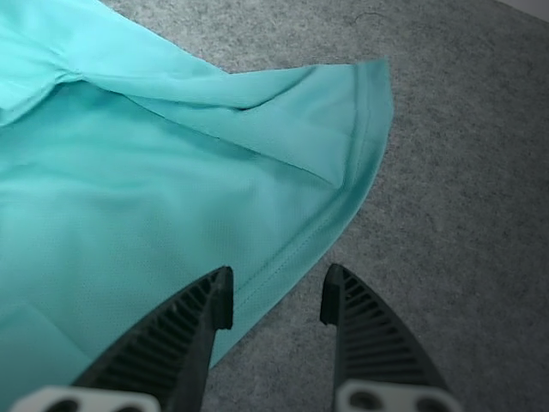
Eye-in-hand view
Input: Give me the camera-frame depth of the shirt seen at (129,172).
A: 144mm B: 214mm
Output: B: 214mm
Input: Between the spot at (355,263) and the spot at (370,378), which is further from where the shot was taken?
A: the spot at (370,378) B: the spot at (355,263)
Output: B: the spot at (355,263)
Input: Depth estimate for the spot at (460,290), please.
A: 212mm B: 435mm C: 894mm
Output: A: 212mm
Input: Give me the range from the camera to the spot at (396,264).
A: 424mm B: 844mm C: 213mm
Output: C: 213mm
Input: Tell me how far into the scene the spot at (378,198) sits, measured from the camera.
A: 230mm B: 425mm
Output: A: 230mm
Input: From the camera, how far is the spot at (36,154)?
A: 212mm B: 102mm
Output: A: 212mm
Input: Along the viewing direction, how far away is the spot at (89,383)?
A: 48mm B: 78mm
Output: B: 78mm
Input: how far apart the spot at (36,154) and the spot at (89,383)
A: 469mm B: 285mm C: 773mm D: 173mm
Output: D: 173mm
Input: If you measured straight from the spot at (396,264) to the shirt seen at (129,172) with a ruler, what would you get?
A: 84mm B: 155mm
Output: B: 155mm
